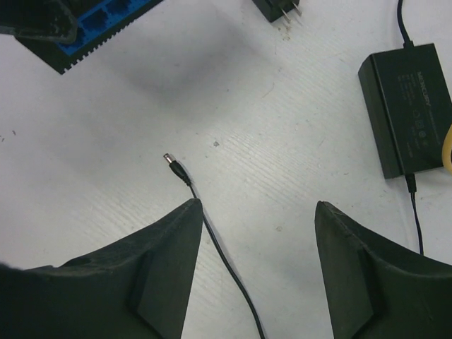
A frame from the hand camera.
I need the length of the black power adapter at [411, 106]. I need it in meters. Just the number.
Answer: 0.102
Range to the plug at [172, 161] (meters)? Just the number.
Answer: 0.272
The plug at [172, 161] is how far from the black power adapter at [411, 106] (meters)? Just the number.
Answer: 0.207
